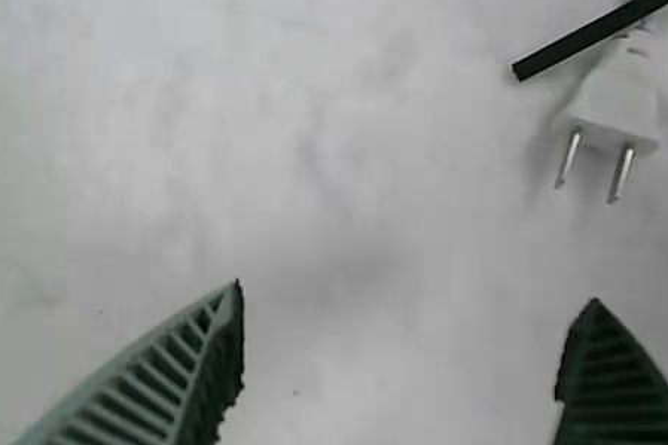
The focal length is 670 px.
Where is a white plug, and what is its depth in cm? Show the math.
Pixel: (610, 116)
Endpoints: (560, 114), (656, 116)
Span in pixels = √((656 − 560)² + (116 − 114)²) = 96 px
True span ≈ 2.0 cm
Depth = focal length × true span / span in pixels = 670 × 2.0 / 96 = 14.0 cm
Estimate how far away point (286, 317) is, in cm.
15.7
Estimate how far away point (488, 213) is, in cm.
15.5
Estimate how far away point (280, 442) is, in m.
0.15
